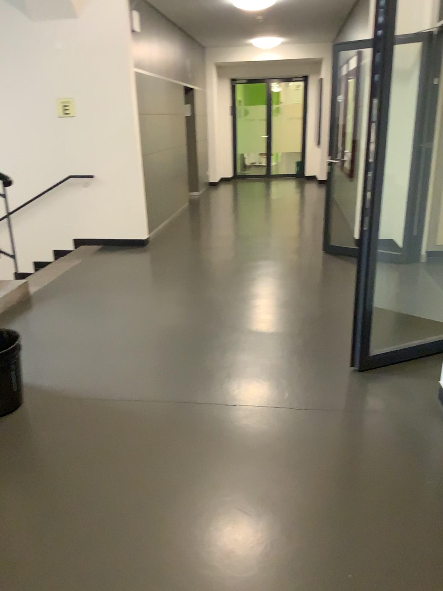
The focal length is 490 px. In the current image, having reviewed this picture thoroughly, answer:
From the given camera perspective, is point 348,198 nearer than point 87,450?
No

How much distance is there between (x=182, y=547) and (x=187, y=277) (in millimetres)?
3338

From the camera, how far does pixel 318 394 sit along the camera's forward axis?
281 cm

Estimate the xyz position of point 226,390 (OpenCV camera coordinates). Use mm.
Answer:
(33, 593, 2879)

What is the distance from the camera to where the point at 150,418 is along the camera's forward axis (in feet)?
8.63

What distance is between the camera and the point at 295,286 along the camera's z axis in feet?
15.1

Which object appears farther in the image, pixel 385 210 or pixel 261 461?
pixel 385 210

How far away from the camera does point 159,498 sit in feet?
6.77

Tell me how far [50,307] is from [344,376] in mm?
2589

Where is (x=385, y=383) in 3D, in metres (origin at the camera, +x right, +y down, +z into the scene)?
(0.97, 0.56, 2.90)

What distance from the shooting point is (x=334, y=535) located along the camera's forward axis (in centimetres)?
186

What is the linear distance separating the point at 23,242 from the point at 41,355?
5.97 ft

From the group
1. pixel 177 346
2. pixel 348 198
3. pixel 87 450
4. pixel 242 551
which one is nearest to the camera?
pixel 242 551

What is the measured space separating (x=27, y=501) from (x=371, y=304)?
2707 mm

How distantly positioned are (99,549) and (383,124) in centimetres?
235

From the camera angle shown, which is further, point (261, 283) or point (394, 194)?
point (261, 283)

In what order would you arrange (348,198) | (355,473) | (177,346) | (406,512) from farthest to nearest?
(348,198) → (177,346) → (355,473) → (406,512)

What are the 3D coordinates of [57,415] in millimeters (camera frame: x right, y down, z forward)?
(-885, 688, 2668)

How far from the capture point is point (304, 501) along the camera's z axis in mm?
2027

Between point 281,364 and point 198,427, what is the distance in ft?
2.73

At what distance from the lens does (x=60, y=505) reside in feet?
6.68

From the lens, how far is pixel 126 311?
4125 millimetres

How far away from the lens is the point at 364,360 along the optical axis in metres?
3.03
